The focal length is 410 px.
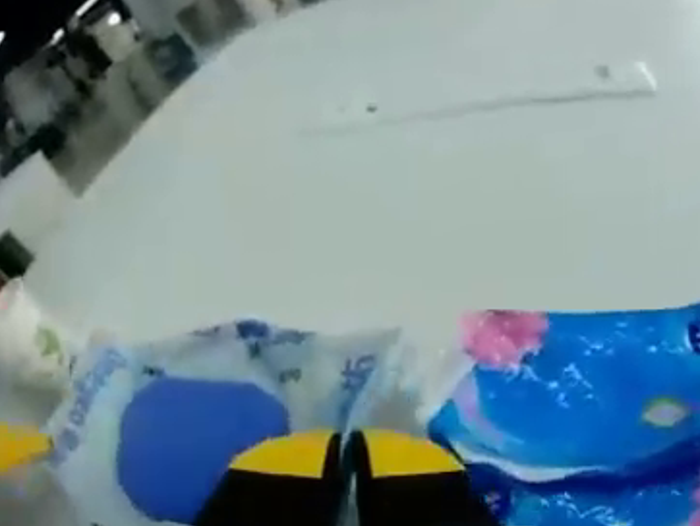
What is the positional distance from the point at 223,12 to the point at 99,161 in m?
2.376

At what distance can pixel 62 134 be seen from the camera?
358.8 centimetres

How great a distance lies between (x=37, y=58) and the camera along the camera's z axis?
304.8 centimetres

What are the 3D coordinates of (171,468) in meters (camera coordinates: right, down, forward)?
(-0.075, 0.089, 0.147)

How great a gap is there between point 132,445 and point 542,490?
0.177m

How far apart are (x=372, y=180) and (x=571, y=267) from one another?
145mm

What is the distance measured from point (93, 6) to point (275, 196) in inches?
172.48

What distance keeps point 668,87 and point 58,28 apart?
16.364 feet

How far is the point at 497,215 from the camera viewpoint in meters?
0.208

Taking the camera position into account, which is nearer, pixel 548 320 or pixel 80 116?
pixel 548 320

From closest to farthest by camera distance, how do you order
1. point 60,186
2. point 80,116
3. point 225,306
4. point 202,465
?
point 202,465
point 225,306
point 60,186
point 80,116

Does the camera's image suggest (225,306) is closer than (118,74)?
Yes

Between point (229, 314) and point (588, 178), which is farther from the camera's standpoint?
point (229, 314)

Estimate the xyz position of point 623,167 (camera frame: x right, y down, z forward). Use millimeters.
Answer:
(157, -51, 191)

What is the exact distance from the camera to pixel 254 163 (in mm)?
356

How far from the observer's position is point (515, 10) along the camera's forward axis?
1.266 feet

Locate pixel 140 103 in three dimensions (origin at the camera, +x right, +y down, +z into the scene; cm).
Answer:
(-199.7, -149.6, 331.3)

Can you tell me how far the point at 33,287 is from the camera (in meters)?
0.412

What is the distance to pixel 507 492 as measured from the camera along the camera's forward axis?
0.379 feet

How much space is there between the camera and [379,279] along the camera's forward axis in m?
0.213

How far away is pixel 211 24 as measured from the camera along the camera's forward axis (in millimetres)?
1777

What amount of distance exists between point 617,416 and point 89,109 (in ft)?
15.001

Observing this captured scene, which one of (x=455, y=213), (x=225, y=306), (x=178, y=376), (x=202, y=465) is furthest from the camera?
(x=225, y=306)
